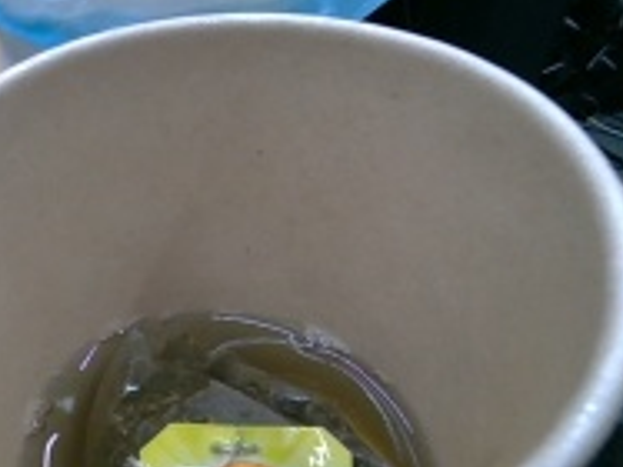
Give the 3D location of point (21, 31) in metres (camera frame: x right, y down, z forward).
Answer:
(-0.131, -0.093, 0.317)

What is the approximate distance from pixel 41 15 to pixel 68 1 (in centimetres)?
1.7

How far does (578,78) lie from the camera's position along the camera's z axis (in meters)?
1.958

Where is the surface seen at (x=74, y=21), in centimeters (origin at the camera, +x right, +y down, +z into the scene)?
(-10.1, -9.2, 30.4)

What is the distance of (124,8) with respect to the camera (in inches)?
11.75

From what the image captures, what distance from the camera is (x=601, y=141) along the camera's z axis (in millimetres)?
1984

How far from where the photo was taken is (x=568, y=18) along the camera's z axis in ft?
5.995

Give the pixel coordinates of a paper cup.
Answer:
[248,335]

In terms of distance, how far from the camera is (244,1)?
301 mm

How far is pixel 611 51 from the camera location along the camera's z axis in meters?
2.011

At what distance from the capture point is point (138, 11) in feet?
0.981

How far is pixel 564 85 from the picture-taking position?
6.317 feet
